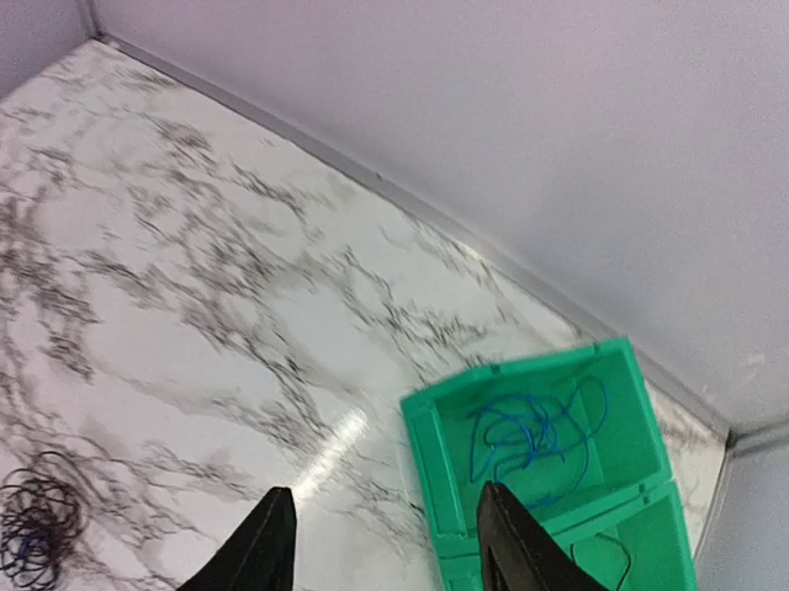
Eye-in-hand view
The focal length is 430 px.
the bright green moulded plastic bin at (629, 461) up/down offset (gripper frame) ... down 158 mm
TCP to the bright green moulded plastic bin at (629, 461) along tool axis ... 133 mm
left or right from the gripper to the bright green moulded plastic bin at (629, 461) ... right
